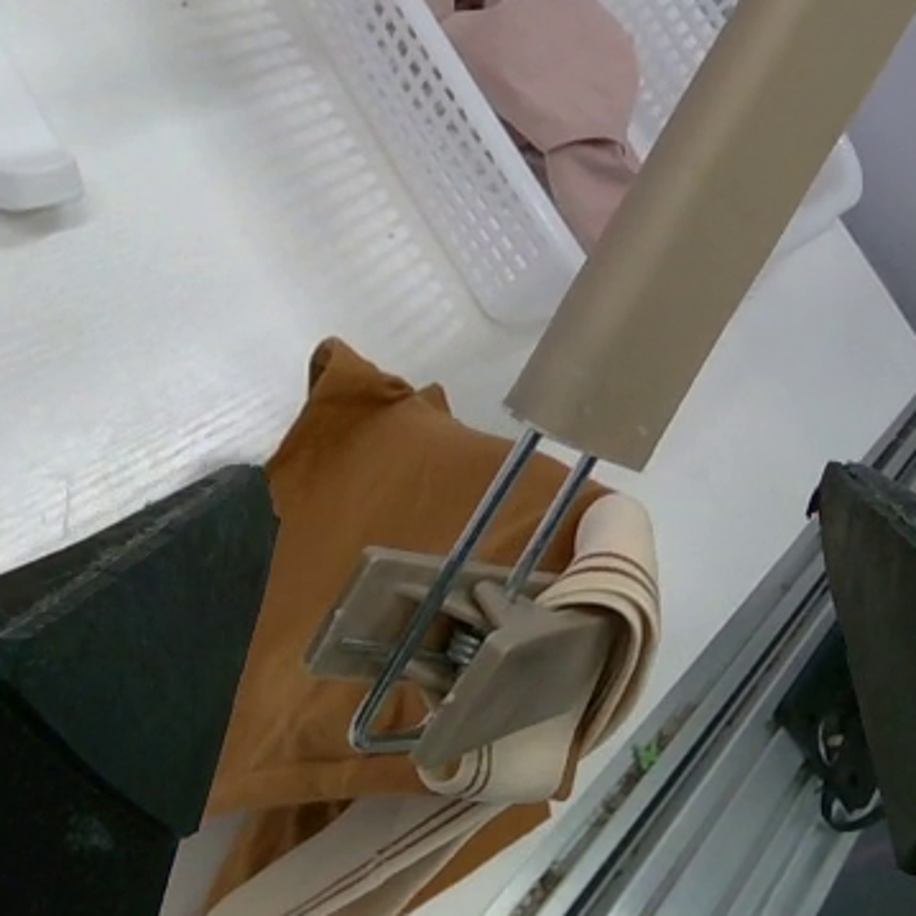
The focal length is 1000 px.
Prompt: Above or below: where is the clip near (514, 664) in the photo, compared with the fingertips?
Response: Below.

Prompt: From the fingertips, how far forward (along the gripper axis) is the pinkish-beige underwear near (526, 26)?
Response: 37.6 centimetres.

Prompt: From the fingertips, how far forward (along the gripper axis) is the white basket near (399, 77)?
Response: 30.0 centimetres.

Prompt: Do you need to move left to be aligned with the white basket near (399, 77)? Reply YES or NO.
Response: YES.

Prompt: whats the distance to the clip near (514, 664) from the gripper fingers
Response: 2.8 centimetres.

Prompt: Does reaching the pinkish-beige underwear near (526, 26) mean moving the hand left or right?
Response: Left.

